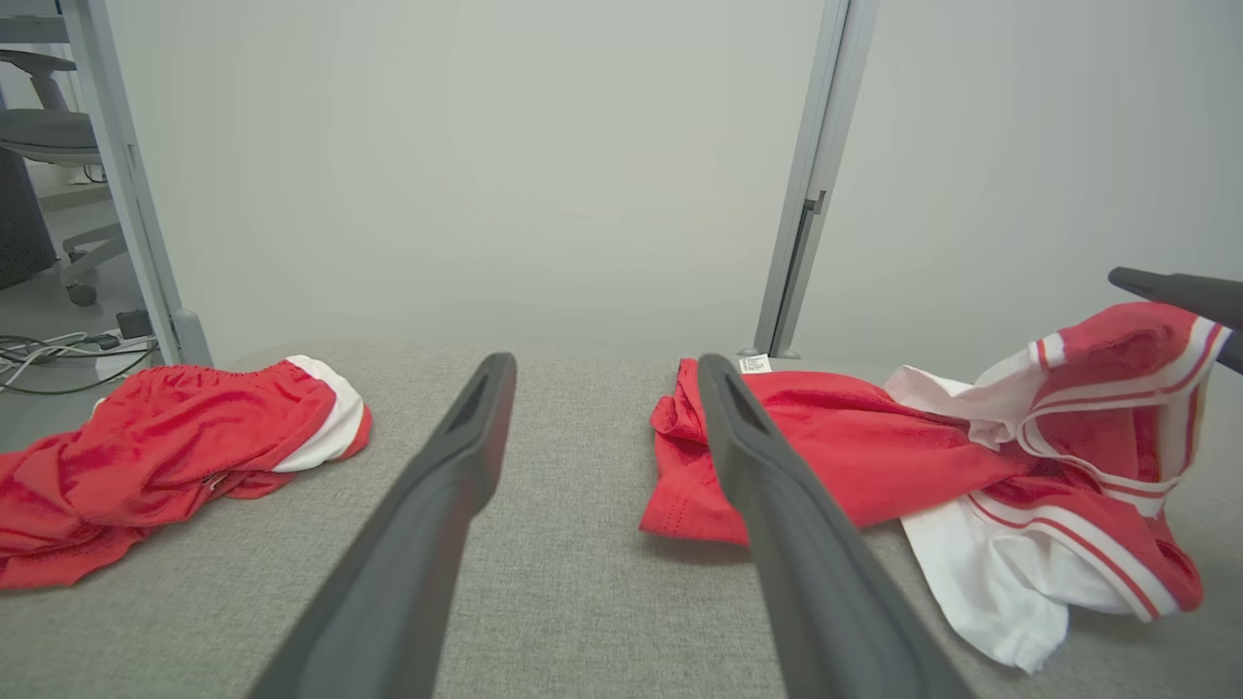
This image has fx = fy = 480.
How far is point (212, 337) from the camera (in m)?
0.813
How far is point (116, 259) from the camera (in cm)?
151.5
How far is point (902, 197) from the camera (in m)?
0.695
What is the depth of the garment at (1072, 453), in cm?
24.0
